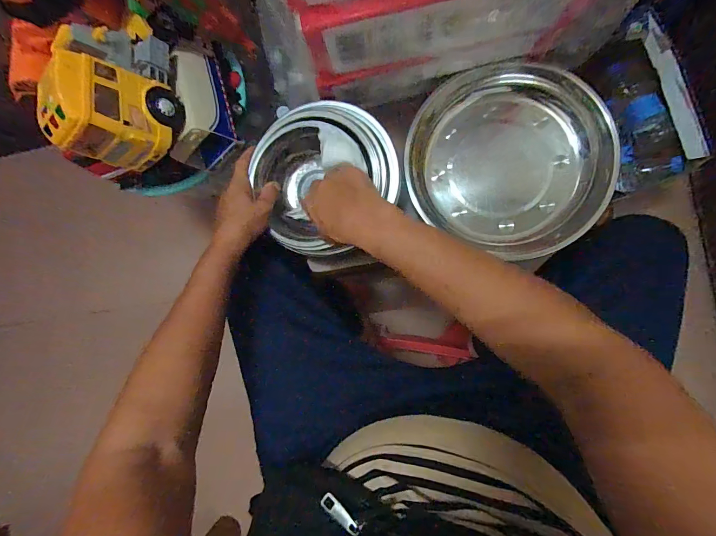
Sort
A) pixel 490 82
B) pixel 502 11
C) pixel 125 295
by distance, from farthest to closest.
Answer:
pixel 125 295 → pixel 490 82 → pixel 502 11

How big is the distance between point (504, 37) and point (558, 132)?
15.5cm

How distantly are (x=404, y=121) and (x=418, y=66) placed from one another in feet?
0.28

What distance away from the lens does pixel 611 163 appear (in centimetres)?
44.8

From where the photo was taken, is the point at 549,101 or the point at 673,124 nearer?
the point at 549,101

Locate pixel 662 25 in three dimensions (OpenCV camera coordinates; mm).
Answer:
(561, -448, 646)

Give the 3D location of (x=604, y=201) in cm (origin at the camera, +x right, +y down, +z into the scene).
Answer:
(31.6, -8.5, 44.8)

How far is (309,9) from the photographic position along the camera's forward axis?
1.161ft

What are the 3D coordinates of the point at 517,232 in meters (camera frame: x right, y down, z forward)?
(0.228, -0.050, 0.499)

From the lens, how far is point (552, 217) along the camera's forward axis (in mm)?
483

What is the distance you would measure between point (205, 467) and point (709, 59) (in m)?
1.07

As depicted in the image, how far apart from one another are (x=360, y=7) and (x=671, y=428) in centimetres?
43.2

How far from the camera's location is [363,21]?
0.37 m

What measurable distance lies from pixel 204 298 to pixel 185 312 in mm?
23

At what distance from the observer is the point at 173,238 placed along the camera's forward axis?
3.333ft

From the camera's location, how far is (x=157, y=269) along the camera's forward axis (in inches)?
38.81

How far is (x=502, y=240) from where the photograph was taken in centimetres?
50.3

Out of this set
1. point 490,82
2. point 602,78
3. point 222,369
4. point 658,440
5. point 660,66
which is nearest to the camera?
point 658,440

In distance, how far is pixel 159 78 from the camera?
19.97 inches

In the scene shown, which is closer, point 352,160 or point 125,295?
point 352,160

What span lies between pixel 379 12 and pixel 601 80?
63.3cm

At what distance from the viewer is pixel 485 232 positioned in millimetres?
508

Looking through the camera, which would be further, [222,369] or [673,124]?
[673,124]
